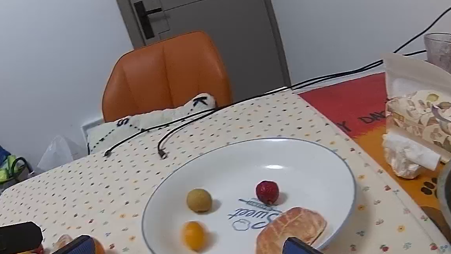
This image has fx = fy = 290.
[INFO] the dull tan-green round fruit located at 199,199 - width: 2.8 cm
[INFO] the shiny red berry-like fruit located at 267,192 breadth: 2.5 cm
[INFO] the small oval orange kumquat located at 193,235 to the crumpled floral tissue pack located at 430,120 dist: 29.6 cm
